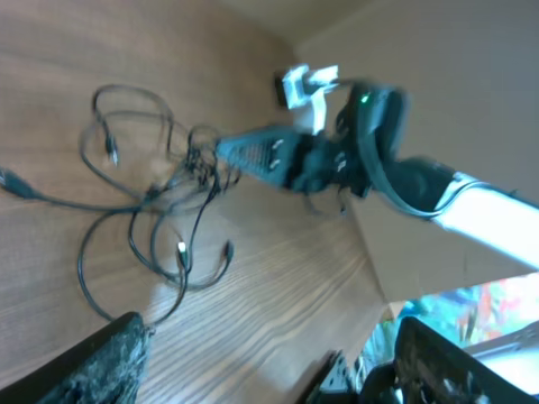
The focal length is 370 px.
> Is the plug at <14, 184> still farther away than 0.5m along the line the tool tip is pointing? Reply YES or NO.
NO
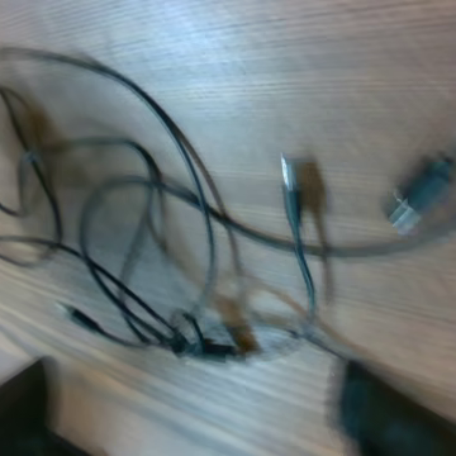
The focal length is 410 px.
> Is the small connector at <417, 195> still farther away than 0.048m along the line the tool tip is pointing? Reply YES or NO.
YES
